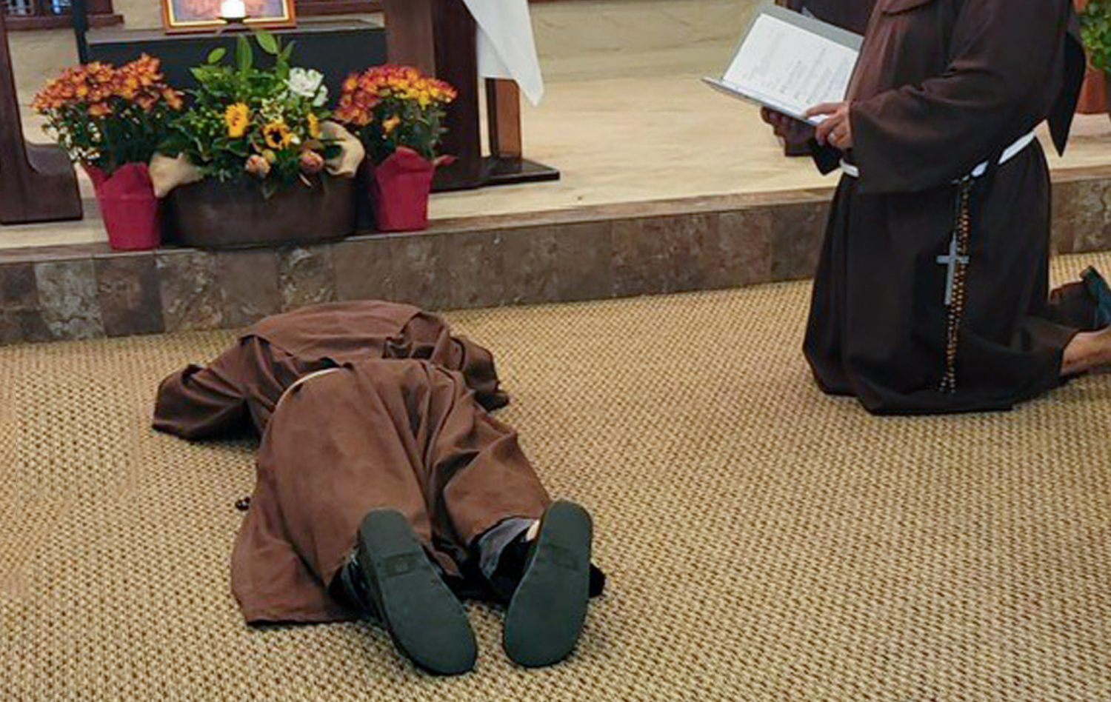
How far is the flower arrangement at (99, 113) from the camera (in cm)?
341.6
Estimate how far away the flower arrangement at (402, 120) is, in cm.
357.8
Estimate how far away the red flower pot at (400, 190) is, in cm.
363.5
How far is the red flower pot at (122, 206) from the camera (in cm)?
347.7
